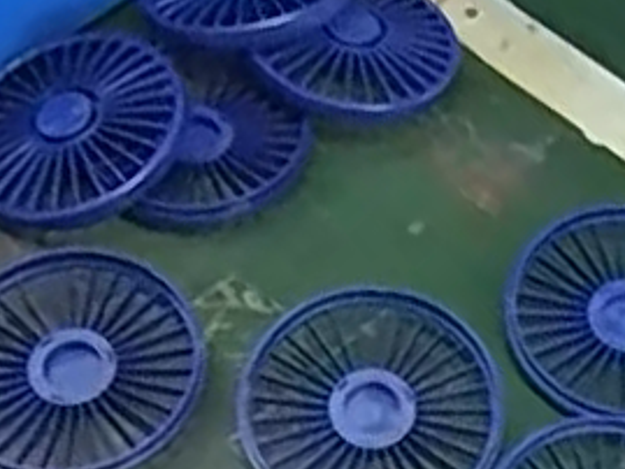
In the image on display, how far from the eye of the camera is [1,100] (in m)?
0.53

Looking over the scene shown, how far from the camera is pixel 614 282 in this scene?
0.48m

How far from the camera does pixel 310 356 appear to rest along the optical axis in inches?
18.36

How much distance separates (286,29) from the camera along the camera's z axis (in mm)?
526

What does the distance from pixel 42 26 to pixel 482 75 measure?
17.5 centimetres

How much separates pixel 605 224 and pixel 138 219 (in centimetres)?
17.3

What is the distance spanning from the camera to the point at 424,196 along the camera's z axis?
1.687ft

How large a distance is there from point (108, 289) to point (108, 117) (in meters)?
0.07

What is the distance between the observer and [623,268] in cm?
48.0

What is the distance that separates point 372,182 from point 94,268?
0.367 feet

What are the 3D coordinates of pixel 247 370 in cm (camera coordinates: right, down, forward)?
(-2.2, 4.7, 45.6)

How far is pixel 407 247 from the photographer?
0.50m

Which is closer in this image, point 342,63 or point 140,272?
point 140,272

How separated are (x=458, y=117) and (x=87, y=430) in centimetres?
19.5

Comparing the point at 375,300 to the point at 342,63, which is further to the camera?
the point at 342,63

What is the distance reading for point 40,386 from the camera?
1.492 feet

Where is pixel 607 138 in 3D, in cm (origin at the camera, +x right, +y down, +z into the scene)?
(12.0, -3.9, 53.4)

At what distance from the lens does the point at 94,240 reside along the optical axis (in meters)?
0.49

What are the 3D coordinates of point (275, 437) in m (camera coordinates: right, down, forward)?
(-0.012, 0.069, 0.447)

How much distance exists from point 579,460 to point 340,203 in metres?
0.14
